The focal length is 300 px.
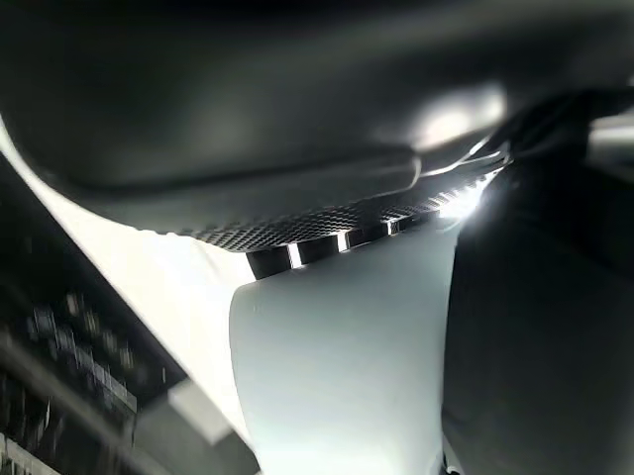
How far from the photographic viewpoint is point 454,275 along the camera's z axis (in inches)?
3.13

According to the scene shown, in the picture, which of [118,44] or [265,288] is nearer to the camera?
[118,44]

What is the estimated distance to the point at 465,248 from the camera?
0.249 ft

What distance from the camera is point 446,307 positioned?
82 mm

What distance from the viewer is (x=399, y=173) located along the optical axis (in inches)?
2.54

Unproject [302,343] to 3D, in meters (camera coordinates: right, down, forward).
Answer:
(-0.008, 0.027, 0.087)

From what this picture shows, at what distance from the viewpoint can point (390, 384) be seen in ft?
0.265

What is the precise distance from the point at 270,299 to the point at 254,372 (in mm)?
22

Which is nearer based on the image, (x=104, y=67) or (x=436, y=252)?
(x=104, y=67)

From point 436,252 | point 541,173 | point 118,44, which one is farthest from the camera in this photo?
point 436,252

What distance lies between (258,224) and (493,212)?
0.056 m

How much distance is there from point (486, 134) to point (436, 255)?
3.6 cm

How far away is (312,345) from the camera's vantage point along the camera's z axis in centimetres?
8.6

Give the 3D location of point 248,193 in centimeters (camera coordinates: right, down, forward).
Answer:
(-1.7, -1.2, 6.3)

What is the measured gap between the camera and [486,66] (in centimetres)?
5.1

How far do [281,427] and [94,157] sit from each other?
8.0 centimetres

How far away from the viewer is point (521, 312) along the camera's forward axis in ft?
0.207

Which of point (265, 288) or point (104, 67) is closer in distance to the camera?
point (104, 67)

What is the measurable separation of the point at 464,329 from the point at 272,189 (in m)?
0.058

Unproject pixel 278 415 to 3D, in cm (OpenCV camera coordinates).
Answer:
(-1.5, 4.8, 8.7)

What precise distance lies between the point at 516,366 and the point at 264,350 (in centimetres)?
6.4

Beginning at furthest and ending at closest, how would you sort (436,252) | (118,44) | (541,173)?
(436,252)
(541,173)
(118,44)

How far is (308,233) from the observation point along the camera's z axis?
8.5cm
